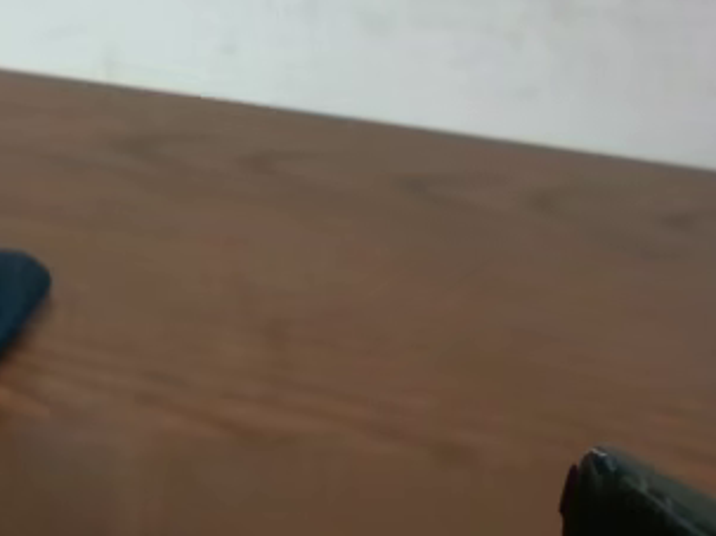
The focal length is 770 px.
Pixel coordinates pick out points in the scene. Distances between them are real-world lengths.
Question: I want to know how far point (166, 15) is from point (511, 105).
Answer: Point (166, 15) and point (511, 105) sit about 279 mm from each other.

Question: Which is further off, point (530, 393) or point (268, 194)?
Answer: Of the two, point (530, 393) and point (268, 194), the farther is point (268, 194).

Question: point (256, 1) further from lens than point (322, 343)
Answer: Yep

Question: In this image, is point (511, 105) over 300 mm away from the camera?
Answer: Yep

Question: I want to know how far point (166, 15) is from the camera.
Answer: Along the camera's viewing axis, point (166, 15) is 544 mm out.

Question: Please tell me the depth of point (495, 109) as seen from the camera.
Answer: The camera's distance to point (495, 109) comes out to 633 mm.

